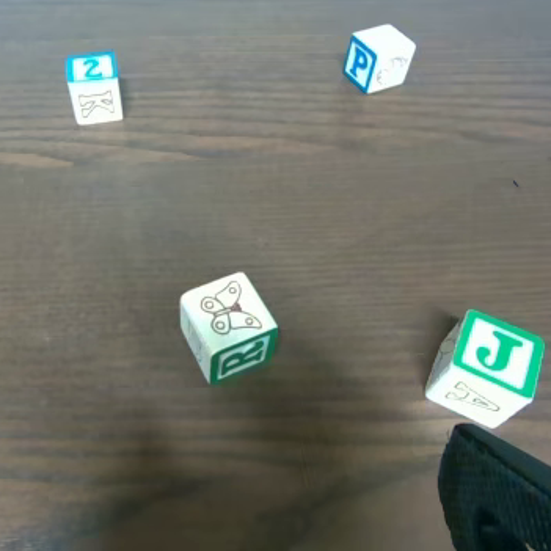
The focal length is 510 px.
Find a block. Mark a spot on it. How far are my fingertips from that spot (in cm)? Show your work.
Where the fingertips would meet: pixel (197, 450), depth ≈ 9.5 cm
Block: pixel (228, 324), depth ≈ 19.9 cm
Forward = object depth - fingertip depth = 19.9 - 9.5 = 10.4 cm
Right of the fingertips ≈ 1.1 cm
Down from the fingertips ≈ -1.2 cm
Distance = sqrt(forward^2 + right^2 + down^2) = sqrt(10.4^2 + 1.1^2 + (-1.2)^2) = 10.5 cm
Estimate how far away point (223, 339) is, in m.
0.195
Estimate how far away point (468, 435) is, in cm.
8.7
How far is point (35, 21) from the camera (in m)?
0.397
